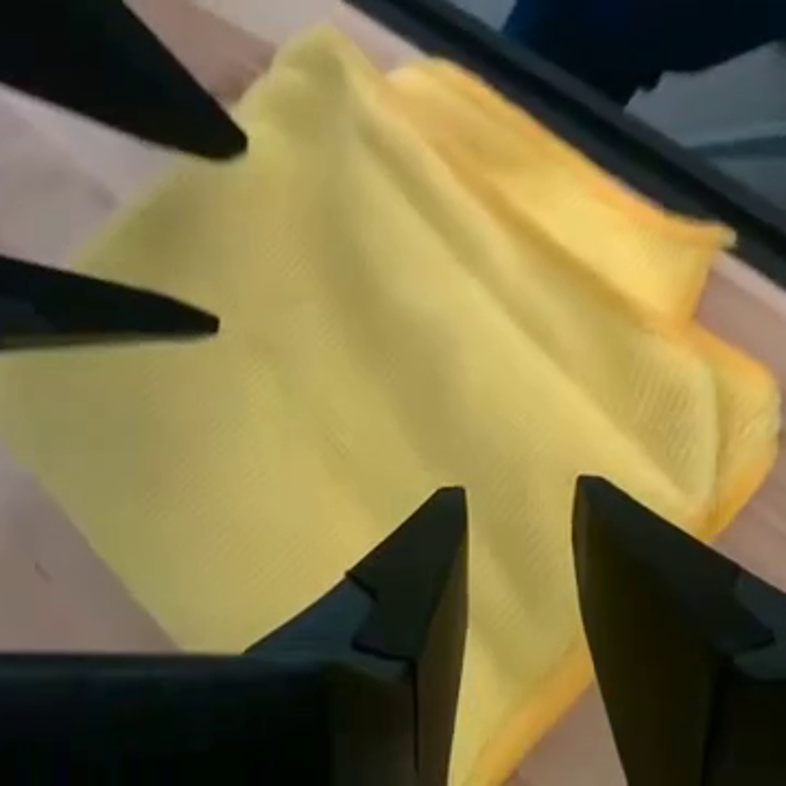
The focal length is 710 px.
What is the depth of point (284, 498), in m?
0.161
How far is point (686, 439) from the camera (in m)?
0.153
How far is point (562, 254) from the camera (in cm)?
16.3
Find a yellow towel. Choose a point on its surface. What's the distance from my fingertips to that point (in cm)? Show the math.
Where the fingertips would meet: at (525, 523), depth ≈ 11.0 cm
Yellow towel: at (446, 284), depth ≈ 16.1 cm
Forward = object depth - fingertip depth = 16.1 - 11.0 = 5.1 cm
Right of the fingertips ≈ -1.3 cm
Down from the fingertips ≈ -4.5 cm
Straight-line distance = sqrt(forward^2 + right^2 + down^2) = sqrt(5.1^2 + (-1.3)^2 + (-4.5)^2) = 6.9 cm
